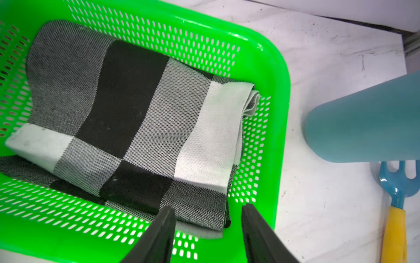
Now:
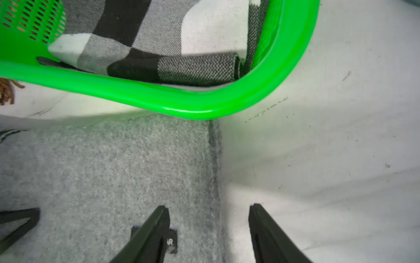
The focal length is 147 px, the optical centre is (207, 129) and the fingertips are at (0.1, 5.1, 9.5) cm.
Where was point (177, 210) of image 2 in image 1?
out of view
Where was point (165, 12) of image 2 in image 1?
[159, 132]
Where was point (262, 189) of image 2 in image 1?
out of view
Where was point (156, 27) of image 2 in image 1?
[151, 146]
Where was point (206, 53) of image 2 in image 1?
[196, 182]
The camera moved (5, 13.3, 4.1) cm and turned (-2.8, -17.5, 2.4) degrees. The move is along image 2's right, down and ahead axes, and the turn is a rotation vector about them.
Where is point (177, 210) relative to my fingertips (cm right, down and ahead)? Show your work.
Same point in image 1: out of view, so can't triangulate
Estimated depth ≈ 16.9 cm
Right of the camera ≈ -3.4 cm
Down from the camera ≈ 8.7 cm
Offset = (right, down, depth) - fingertips = (-3.4, 8.7, 16.9) - (0.1, 5.1, 9.5) = (-3.5, 3.6, 7.4) cm
If I closed now, would that point be between the fingertips? no
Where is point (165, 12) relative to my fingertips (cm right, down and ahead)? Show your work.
Same point in image 1: (159, 132)
Lens distortion: small
With the camera's turn undone = (159, 132) rotated by (2.8, 17.5, -2.4) degrees = (206, 126)
Parallax in y = 126 - 12 = 114 px
Pixels from centre = 126 - 129 = -3 px
Depth = (focal length · move down - pixels from centre · move ahead) / parallax = (147 · 13.3 - (-3) · 4.1) / 114 = (1955.1 - (-12.3)) / 114 = 1967.4 / 114 = 17.3 cm
Right of the camera ≈ -5.0 cm
Down from the camera ≈ -12.8 cm
Offset = (right, down, depth) - fingertips = (-5.0, -12.8, 17.3) - (0.1, 5.1, 9.5) = (-5.1, -17.9, 7.8) cm
If I closed now, would that point be between the fingertips? no
